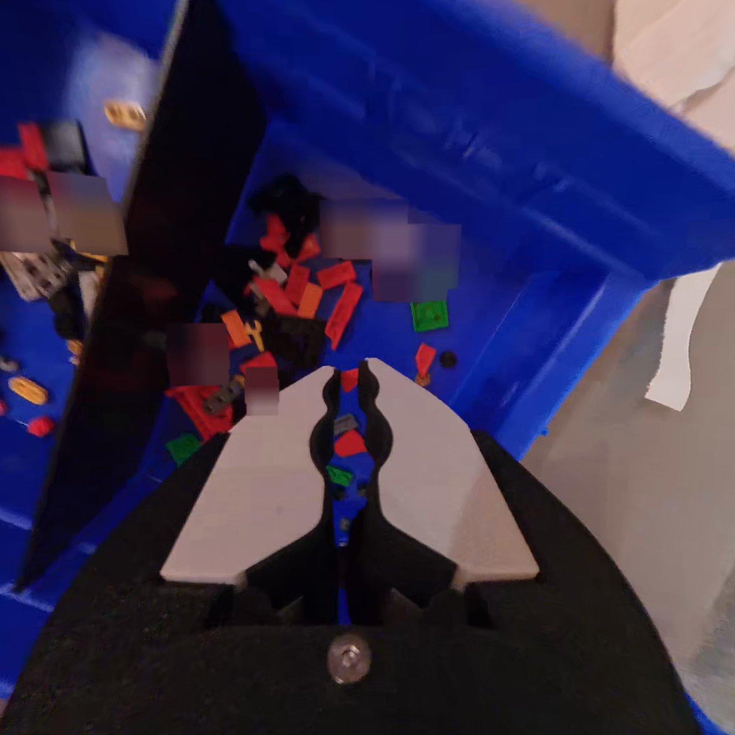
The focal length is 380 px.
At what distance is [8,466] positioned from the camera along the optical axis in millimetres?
167

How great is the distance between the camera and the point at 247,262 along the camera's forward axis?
169 mm

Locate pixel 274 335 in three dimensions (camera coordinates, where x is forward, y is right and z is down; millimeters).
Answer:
(179, -44, -14)

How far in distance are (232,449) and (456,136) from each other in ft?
0.32

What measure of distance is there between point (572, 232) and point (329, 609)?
199 millimetres

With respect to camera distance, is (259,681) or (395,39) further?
(395,39)

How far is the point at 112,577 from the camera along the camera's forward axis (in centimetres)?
5.9

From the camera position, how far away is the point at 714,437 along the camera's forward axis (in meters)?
0.21

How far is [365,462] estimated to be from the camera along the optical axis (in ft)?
0.66

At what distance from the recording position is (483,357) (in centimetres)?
18.5

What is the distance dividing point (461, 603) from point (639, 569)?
0.26 meters

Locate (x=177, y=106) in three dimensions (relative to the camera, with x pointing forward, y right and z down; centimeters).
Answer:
(10.0, -4.8, -6.5)

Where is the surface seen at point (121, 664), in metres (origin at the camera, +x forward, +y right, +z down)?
(0.048, -0.034, 0.041)

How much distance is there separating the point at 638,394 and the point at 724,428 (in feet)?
0.18

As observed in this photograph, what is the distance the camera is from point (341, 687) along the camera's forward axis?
0.04 meters

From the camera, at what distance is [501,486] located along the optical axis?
78mm

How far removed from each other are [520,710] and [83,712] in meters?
0.05

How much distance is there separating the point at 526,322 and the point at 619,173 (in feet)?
0.27

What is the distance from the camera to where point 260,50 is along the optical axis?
0.11m

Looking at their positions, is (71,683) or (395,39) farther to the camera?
(395,39)
